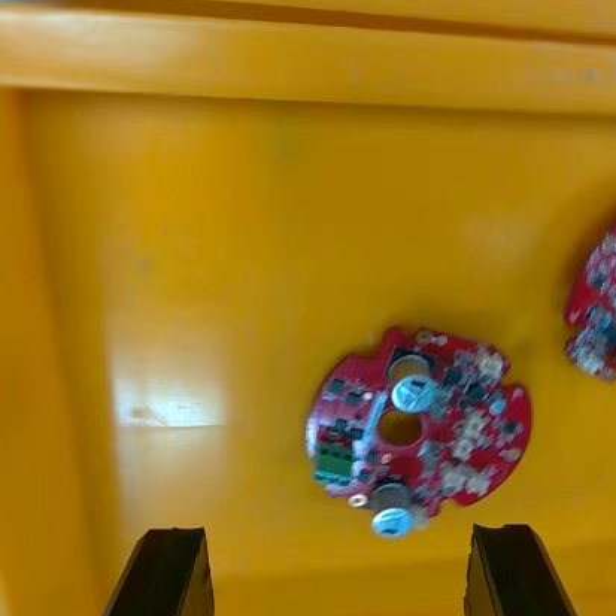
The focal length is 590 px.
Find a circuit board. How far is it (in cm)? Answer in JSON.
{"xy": [416, 433], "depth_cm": 24.6}
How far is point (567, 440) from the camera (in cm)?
27.0
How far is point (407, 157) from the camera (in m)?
0.20
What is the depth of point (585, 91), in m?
0.13
